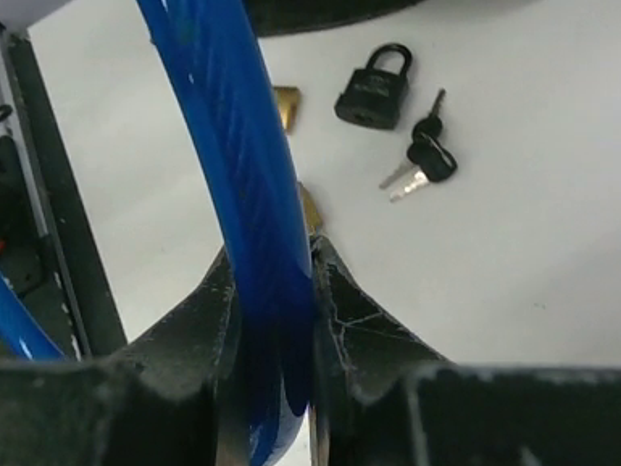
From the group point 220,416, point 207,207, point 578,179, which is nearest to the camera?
point 220,416

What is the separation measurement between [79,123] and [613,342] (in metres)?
0.549

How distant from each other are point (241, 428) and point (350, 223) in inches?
17.72

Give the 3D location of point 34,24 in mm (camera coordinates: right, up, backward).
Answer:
(-347, 261, -758)

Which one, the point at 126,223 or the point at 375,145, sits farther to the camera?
the point at 126,223

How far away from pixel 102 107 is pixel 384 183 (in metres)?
0.331

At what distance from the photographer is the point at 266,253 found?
9.5cm

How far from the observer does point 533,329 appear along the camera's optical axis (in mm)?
468

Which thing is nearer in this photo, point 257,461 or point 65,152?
point 257,461

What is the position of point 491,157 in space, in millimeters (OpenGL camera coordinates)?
(150, 64, -527)

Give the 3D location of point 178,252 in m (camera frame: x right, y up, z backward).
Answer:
(-0.121, -0.017, -0.574)

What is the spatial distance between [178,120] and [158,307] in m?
0.196

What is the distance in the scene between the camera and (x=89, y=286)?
0.588m

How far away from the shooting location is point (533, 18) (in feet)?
1.859

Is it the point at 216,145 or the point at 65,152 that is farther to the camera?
the point at 65,152

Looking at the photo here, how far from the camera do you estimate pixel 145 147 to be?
63.2 centimetres

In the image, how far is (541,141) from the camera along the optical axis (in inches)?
20.46

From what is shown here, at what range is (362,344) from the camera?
0.086 m

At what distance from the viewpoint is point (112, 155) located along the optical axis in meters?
0.641

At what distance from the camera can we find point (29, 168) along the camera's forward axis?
656 millimetres

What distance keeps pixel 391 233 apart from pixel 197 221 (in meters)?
0.180

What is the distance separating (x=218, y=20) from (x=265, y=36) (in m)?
0.598

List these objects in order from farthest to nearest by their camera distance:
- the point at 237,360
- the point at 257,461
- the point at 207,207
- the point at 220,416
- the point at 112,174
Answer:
the point at 112,174, the point at 207,207, the point at 257,461, the point at 237,360, the point at 220,416
